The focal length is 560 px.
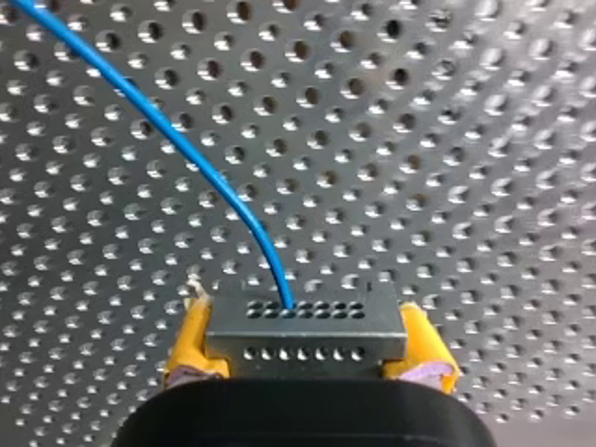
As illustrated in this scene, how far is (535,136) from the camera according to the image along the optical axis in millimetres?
254

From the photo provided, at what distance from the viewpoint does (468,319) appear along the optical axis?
11.87 inches

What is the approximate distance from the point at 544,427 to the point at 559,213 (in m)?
0.144

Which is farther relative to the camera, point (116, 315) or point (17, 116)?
point (116, 315)

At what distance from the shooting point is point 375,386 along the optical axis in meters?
0.090

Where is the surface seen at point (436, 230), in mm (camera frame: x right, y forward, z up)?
(69, 278, -3)

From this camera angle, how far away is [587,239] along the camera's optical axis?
0.276m

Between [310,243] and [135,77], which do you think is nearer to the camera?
[135,77]

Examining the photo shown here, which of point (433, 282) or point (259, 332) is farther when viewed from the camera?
point (433, 282)

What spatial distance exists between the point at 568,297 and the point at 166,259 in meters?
0.213

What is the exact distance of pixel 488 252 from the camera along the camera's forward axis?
282 mm

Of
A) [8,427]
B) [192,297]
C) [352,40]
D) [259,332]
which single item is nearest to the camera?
[259,332]

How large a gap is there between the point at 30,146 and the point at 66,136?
2.0cm

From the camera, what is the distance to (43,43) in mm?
249

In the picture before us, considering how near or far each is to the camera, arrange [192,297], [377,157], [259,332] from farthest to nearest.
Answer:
[192,297] → [377,157] → [259,332]

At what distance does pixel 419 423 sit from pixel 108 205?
233 mm

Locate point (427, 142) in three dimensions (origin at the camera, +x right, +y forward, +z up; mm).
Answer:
(60, 261, 37)

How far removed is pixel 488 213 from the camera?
0.895 feet

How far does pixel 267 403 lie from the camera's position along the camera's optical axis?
8.7cm

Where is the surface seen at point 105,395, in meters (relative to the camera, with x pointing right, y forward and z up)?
(-0.119, 0.345, -0.107)

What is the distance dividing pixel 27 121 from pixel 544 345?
289mm

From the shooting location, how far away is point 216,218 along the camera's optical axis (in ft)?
0.929

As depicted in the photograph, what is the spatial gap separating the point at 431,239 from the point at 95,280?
7.09 inches
